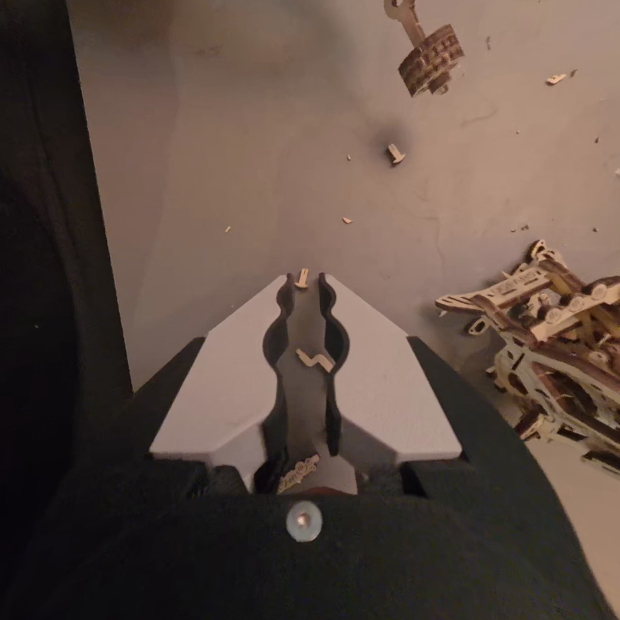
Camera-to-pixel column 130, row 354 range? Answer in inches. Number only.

6

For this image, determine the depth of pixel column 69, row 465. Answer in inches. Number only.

6

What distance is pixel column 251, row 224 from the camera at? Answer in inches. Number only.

6

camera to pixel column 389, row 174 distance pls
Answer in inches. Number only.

6

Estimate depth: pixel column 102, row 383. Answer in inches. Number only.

6

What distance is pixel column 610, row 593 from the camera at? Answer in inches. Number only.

6

